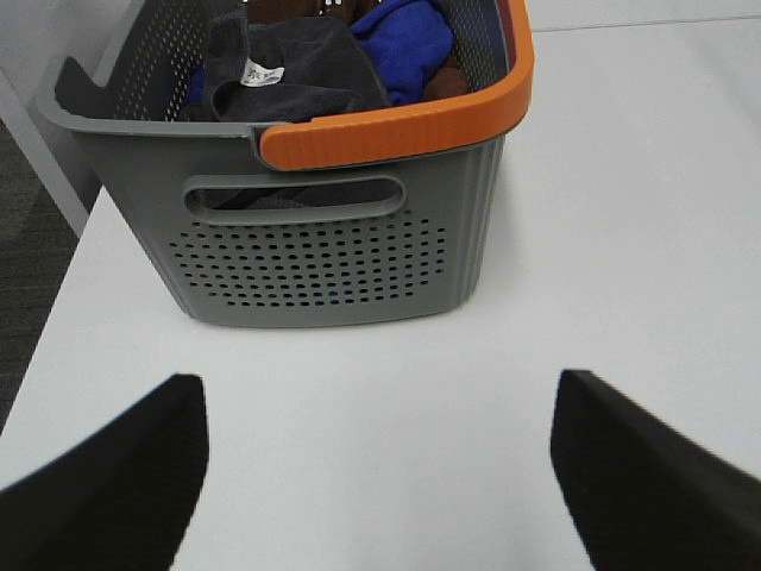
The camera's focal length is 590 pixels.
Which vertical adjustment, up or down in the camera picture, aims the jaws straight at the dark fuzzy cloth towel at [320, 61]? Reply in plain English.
Up, in the image.

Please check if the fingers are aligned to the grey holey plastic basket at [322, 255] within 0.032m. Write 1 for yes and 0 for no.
0

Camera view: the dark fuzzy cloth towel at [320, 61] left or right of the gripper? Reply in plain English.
Left, as far as I can tell.

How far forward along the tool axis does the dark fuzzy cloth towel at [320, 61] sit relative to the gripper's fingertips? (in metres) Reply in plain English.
The dark fuzzy cloth towel at [320, 61]: 0.429m.

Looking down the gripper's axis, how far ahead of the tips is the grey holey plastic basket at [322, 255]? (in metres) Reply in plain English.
Approximately 0.237m.

